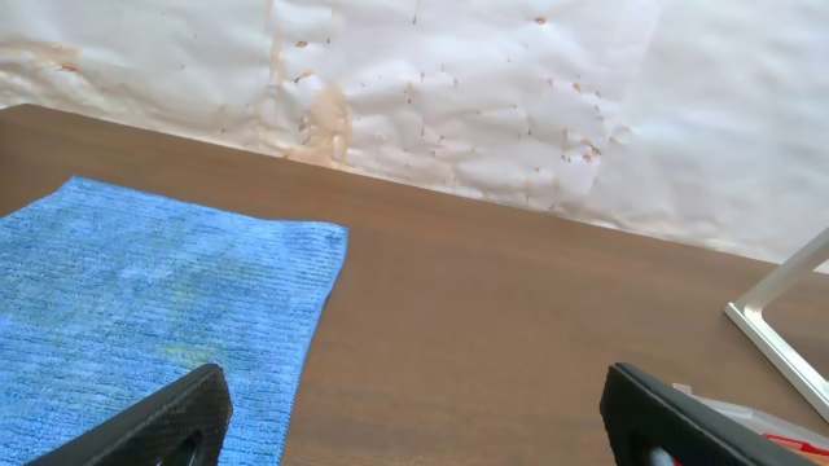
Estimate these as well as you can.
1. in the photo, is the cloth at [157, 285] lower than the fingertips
No.
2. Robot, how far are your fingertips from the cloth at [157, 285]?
311 mm from the fingertips.
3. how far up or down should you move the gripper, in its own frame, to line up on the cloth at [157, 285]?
The gripper should go 112 mm down.
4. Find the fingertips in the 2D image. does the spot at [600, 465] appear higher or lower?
In the 2D image, the spot at [600, 465] appears lower than the fingertips.
